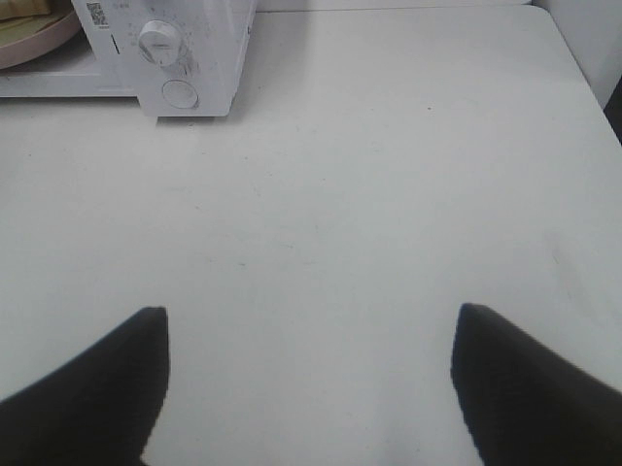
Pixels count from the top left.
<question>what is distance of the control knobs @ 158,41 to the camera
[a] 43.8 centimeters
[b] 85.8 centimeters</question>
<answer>a</answer>
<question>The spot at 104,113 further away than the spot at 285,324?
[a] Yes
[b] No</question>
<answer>a</answer>
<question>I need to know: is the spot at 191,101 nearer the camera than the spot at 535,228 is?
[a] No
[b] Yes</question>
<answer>a</answer>
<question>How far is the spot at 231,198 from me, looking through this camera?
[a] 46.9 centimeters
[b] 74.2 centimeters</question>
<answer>a</answer>
